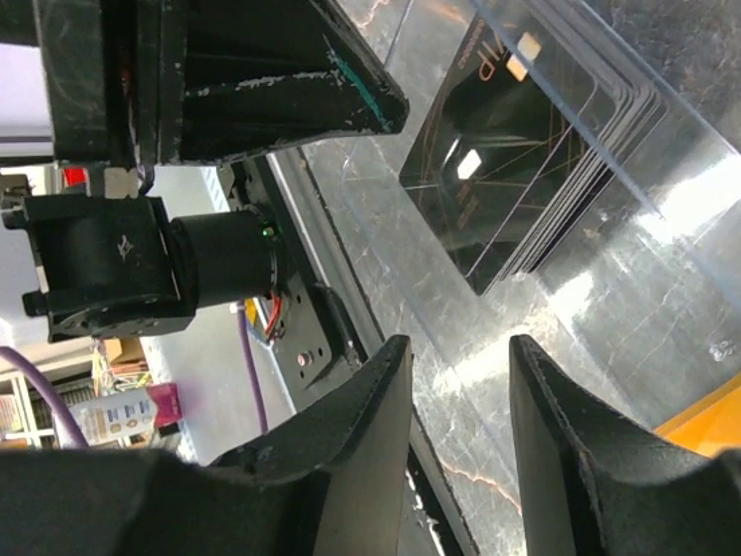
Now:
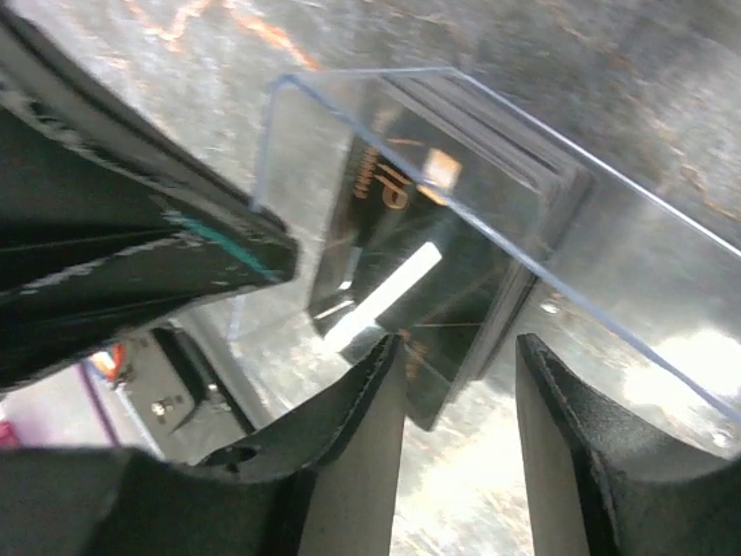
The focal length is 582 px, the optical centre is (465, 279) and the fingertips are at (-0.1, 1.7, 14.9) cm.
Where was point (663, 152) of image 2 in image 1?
out of view
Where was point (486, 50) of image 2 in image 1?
[635, 2]
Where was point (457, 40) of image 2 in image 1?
out of view
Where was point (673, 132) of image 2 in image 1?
out of view
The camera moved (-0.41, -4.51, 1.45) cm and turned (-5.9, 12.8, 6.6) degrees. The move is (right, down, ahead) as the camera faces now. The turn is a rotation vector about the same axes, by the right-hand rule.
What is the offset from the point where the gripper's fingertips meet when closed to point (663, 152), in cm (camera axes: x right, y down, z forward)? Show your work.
In image 1: out of view, so can't triangulate
Estimated depth ≈ 14.7 cm
Right of the camera = (x − centre x) × depth / focal length = (663 − 465) × 14.7 / 582 = 5.0 cm
Down from the camera = (y − centre y) × depth / focal length = (152 − 279) × 14.7 / 582 = -3.2 cm
From the fingertips = (right, down, depth) − fingertips = (5.0, -3.2, 14.7) − (-0.1, 1.7, 14.9) = (5.1, -4.9, -0.2) cm
Is that point where the fingertips would close? no
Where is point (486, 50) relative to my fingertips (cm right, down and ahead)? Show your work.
In image 1: (635, 2)
Lens distortion: small
With the camera's turn undone = (635, 2) rotated by (5.9, -12.8, -6.6) degrees = (470, -75)
Disparity in y = -75 − 50 = -125 px
Pixels from centre = -75 − 279 = -354 px
Depth = (focal length × move down − pixels from centre × move ahead) / disparity = (582 × (-4.51) − (-354) × 1.45) / (-125) = (-2624.82 − (-513.3)) / (-125) = -2111.52 / (-125) = 16.9 cm
Right of the camera = (x − centre x) × depth / focal length = (486 − 465) × 16.9 / 582 = 0.6 cm
Down from the camera = (y − centre y) × depth / focal length = (50 − 279) × 16.9 / 582 = -6.6 cm
From the fingertips = (right, down, depth) − fingertips = (0.6, -6.6, 16.9) − (-0.1, 1.7, 14.9) = (0.7, -8.3, 2.0) cm
Is that point where the fingertips would close? no
